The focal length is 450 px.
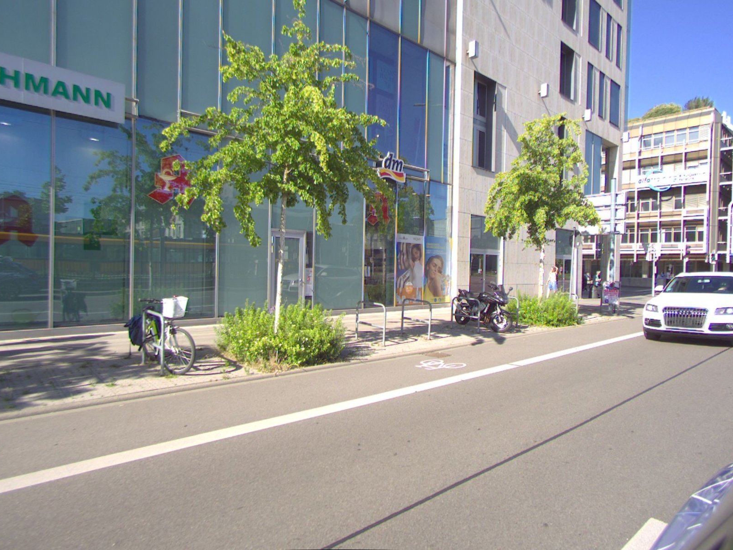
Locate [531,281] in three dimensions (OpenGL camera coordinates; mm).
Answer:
(7591, -266, -21485)

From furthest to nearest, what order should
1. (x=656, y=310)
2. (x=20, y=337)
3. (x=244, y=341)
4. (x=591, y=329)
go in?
1. (x=591, y=329)
2. (x=656, y=310)
3. (x=20, y=337)
4. (x=244, y=341)

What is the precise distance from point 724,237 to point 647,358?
63.4 meters

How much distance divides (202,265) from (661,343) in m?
10.6

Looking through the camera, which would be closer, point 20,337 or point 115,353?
point 115,353

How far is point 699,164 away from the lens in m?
62.9

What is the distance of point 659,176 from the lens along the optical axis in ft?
196

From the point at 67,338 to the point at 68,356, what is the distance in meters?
1.60

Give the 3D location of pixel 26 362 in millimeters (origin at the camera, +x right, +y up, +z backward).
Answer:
(-5131, -1264, -6599)

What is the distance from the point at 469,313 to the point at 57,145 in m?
10.1

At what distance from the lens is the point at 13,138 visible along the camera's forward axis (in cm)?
815

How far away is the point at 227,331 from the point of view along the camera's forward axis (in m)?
8.03

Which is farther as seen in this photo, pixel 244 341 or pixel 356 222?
pixel 356 222

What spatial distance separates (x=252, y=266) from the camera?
1180cm

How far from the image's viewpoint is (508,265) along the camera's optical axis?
20055 mm

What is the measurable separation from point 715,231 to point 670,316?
5830 cm

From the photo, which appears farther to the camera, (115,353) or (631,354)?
(631,354)

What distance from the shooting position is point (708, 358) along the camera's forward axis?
866 centimetres

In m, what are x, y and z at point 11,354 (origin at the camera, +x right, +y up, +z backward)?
(-5.68, -1.22, -6.98)

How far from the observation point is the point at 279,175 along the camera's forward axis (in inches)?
322

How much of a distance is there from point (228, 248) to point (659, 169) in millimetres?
64295

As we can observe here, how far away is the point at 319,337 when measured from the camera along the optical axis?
7750 mm

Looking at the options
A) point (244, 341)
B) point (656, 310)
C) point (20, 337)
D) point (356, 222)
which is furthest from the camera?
point (356, 222)
